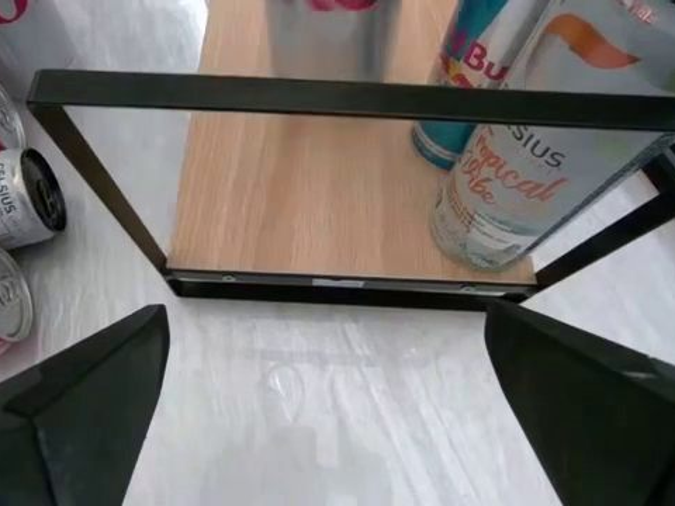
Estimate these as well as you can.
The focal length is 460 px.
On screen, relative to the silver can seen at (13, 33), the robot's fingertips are lower.
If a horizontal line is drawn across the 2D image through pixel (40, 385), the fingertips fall above it.
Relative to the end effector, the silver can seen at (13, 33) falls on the left.
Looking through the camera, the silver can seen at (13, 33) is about 0.286m away.
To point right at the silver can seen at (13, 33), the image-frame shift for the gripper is up.
